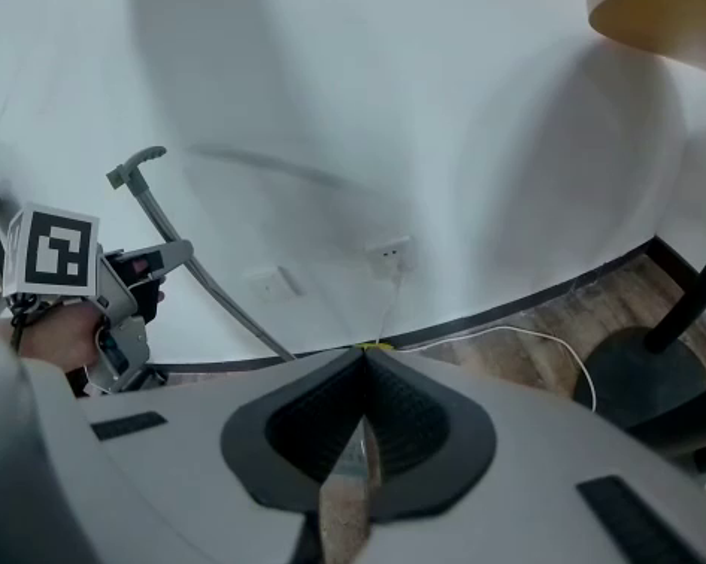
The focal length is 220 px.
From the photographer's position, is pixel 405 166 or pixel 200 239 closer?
pixel 405 166

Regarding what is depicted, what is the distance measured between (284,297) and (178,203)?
27.9cm

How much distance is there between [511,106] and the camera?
23.4cm

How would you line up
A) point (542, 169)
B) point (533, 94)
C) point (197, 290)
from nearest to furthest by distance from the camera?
point (533, 94), point (542, 169), point (197, 290)

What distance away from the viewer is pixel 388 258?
1.411 ft

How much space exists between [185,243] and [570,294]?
1039 millimetres

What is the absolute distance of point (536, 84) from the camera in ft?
0.661

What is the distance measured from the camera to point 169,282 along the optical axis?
1.494 feet

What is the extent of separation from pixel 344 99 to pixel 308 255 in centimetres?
27.2

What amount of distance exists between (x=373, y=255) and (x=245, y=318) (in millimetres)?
247

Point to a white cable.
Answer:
[533,330]

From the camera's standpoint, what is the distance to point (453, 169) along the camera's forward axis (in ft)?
1.026

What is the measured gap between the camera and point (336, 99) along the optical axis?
23.6 cm

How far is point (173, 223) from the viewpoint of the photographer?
13.73 inches

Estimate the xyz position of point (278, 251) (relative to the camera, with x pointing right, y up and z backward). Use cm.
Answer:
(-13.9, 5.5, -40.8)

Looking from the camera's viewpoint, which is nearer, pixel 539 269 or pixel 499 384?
pixel 499 384

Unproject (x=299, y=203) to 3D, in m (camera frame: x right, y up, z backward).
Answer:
(-0.088, 0.124, -0.344)

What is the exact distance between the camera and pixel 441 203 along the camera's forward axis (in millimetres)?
358
